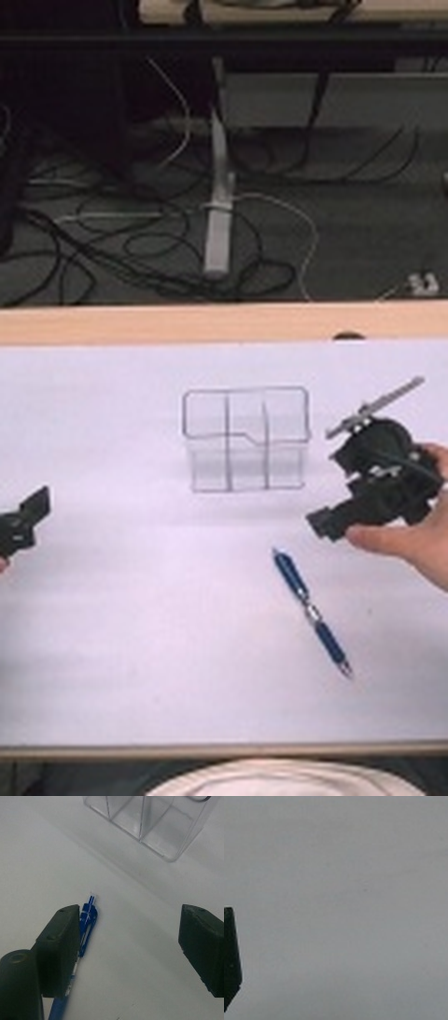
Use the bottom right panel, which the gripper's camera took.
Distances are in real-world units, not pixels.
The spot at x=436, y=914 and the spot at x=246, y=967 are 14.4 cm apart.
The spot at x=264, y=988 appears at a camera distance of 20.0 cm.
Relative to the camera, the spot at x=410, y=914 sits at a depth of 25.1 cm.
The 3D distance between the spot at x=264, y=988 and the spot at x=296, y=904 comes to 7.0 cm.
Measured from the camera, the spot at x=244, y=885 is 25.8 cm away.
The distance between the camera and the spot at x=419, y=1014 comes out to 19.4 cm.
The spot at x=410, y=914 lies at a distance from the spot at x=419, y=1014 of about 8.3 cm.
